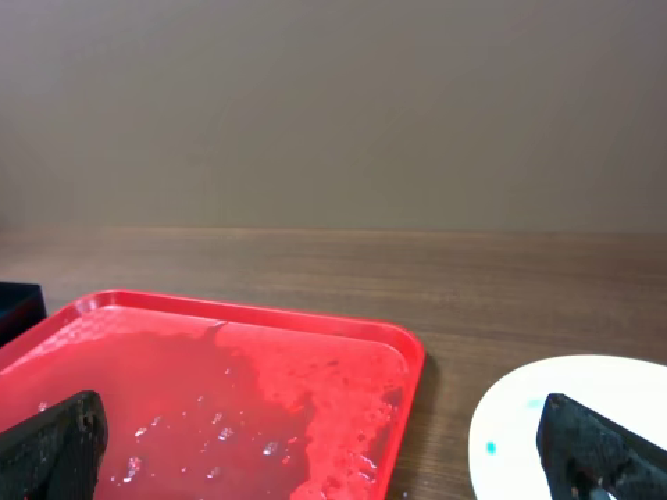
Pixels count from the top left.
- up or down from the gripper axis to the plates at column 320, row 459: down
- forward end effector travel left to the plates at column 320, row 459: 143 millimetres
